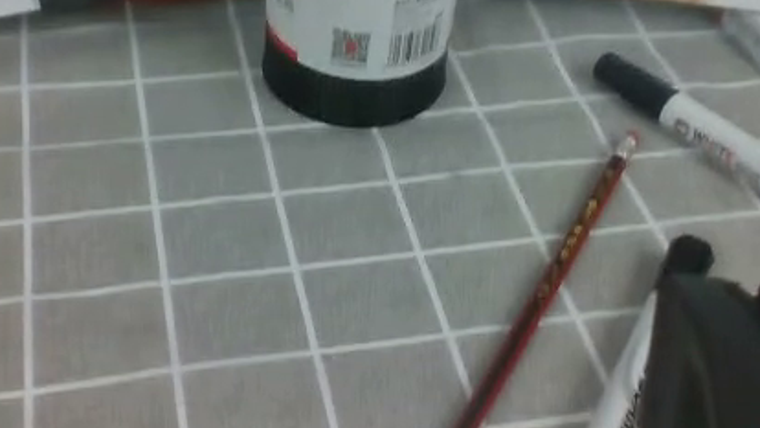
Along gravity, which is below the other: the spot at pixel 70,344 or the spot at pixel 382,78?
The spot at pixel 70,344 is lower.
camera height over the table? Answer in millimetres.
The camera is at 321 millimetres.
